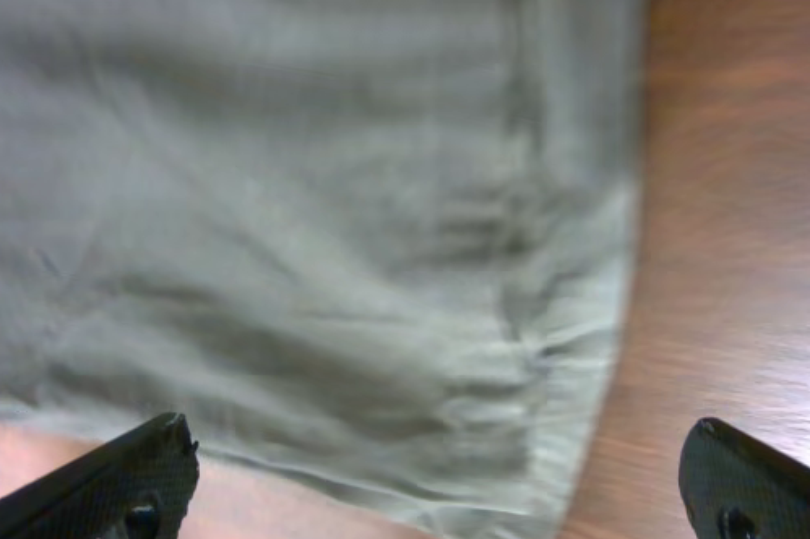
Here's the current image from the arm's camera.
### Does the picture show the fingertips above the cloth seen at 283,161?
no

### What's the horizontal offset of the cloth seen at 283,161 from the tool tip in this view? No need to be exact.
2 in to the left

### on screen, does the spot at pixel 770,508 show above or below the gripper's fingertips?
below

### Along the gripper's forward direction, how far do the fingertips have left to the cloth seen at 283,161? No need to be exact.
4 in

